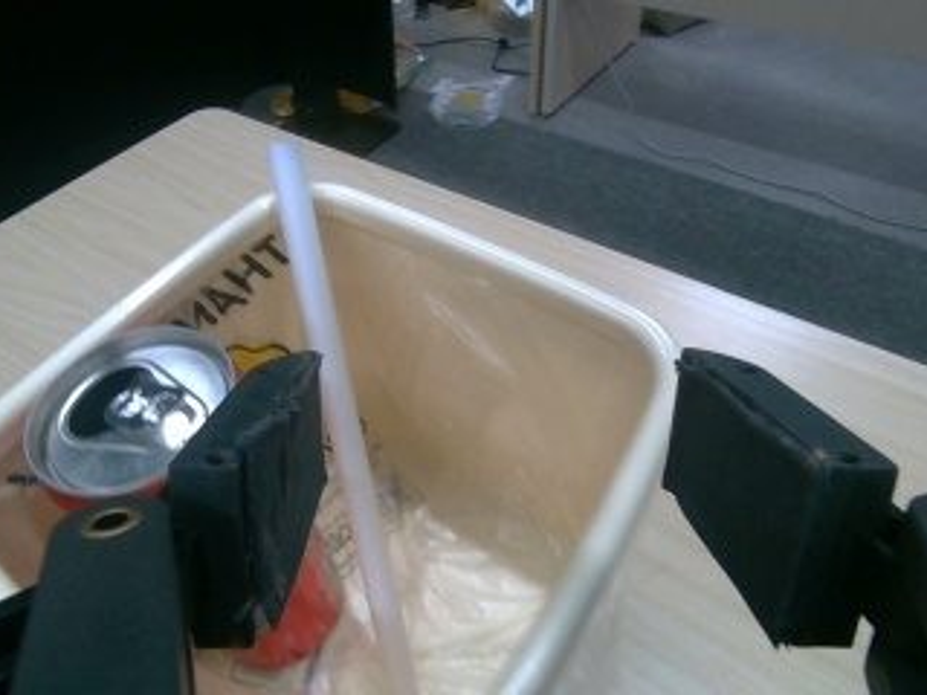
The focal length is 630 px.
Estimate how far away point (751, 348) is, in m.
0.356
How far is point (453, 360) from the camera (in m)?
0.245
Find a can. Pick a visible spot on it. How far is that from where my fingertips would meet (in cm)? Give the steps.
Where the fingertips would meet: at (489, 383), depth ≈ 11.2 cm
Can: at (137, 415), depth ≈ 16.3 cm
Ahead = object depth - fingertip depth = 16.3 - 11.2 = 5.1 cm
Right of the fingertips ≈ -8.7 cm
Down from the fingertips ≈ 1.1 cm
Straight-line distance = √(ahead² + right² + down²) = √(5.1² + (-8.7)² + 1.1²) = 10.1 cm
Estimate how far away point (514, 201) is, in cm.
149.1
